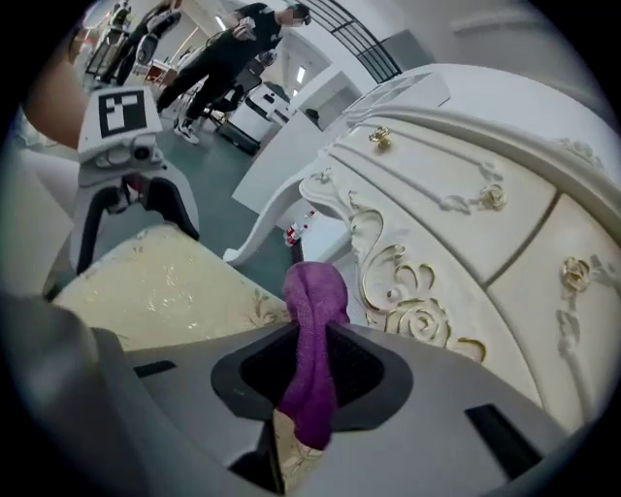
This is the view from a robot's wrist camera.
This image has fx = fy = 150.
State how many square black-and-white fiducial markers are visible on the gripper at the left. One marker
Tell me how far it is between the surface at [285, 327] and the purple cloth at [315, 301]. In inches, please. 1.2
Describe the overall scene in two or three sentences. A wide-angle view shows a gripper in the foreground beside ornate white furniture with drawers and gold accents. Another robotic gripper with a black-and-white marker is on the left. In the background, a person in dark clothes stands in a bright indoor space.
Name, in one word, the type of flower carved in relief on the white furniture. Rose
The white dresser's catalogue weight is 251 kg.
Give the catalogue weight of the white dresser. 251 kg
